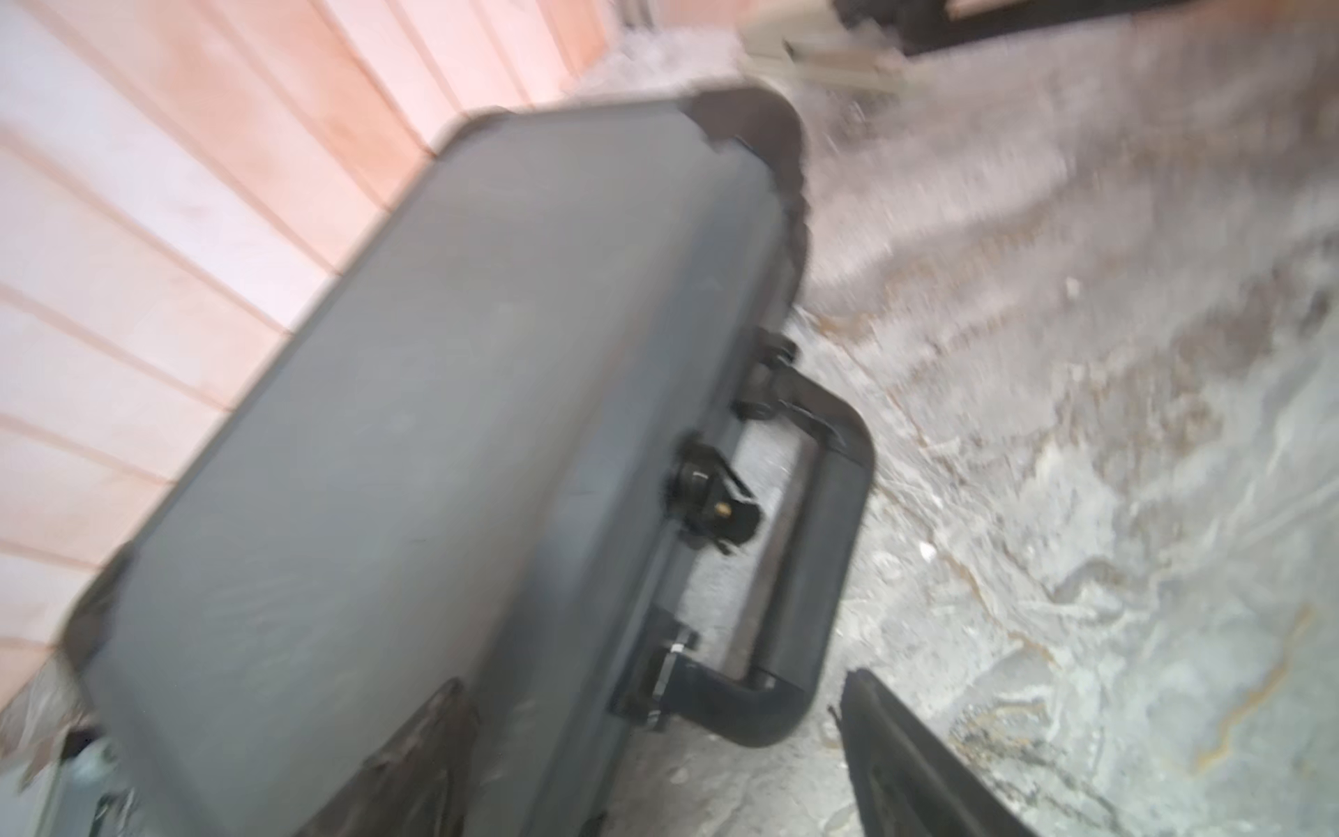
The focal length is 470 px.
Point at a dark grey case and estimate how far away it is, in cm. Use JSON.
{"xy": [379, 637], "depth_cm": 13.4}
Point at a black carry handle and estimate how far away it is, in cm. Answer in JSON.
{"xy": [750, 710], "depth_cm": 16.4}
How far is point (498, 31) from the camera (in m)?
0.46
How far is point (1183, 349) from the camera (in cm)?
19.4
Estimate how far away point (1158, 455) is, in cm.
18.0
